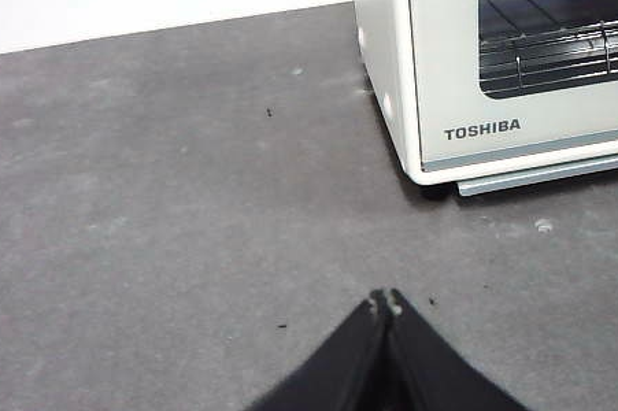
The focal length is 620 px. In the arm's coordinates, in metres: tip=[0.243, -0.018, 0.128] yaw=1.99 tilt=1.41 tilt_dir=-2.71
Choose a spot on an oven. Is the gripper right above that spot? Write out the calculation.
Oven: pixel (484, 128)
Where the gripper would land: below the image
Gap right in the image: about 0.047 m
Gap up in the image: about 0.211 m
Image right, in the arm's axes = (cos(yaw), sin(yaw)) = (cos(1.99), sin(1.99)) = (-0.407, 0.913)
Image up, in the arm's axes = (-sin(yaw), cos(yaw)) = (-0.913, -0.407)
Move = gap right * image right + gap up * image up = 0.047 * (-0.407, 0.913) + 0.211 * (-0.913, -0.407) = (-0.212, -0.043) m
Goal = tip + move = (0.243, -0.018) + (-0.212, -0.043) = (0.031, -0.061) m
Length of the move = sqrt((-0.212)^2 + (-0.043)^2) = 0.216 m
Lined up (within 0.02 m)? 0.216 >= 0.02, so no
